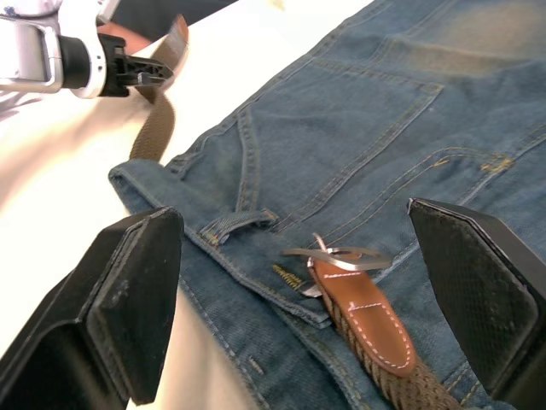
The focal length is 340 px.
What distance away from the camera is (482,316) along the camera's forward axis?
0.068 meters

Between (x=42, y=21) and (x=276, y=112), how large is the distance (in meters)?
0.272

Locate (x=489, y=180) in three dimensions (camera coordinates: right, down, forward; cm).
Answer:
(12.8, -1.2, 19.2)

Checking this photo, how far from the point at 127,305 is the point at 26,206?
0.374m

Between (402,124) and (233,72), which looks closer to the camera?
(402,124)

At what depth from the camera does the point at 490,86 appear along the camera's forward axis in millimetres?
252

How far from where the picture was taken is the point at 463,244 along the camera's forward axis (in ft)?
0.242

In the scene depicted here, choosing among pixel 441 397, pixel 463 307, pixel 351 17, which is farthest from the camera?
pixel 351 17

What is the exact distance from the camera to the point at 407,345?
5.27 inches

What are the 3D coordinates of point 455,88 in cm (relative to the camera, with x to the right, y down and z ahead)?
(14.9, -9.1, 26.5)

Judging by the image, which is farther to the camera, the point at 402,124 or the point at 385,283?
the point at 402,124

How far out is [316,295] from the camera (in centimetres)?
16.2

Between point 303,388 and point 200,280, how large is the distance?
78 millimetres

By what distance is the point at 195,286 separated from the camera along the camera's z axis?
0.600 ft

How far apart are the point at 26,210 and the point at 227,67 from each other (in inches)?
11.38

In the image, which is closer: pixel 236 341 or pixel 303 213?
pixel 236 341

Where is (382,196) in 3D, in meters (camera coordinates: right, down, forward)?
(0.070, -0.003, 0.212)

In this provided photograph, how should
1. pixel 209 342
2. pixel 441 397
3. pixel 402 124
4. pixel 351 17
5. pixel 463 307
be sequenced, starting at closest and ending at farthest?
1. pixel 463 307
2. pixel 441 397
3. pixel 209 342
4. pixel 402 124
5. pixel 351 17

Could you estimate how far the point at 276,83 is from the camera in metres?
0.362

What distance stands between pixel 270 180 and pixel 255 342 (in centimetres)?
12.8

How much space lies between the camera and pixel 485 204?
0.184m

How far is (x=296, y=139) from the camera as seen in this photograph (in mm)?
278

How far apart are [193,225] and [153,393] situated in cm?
14.7
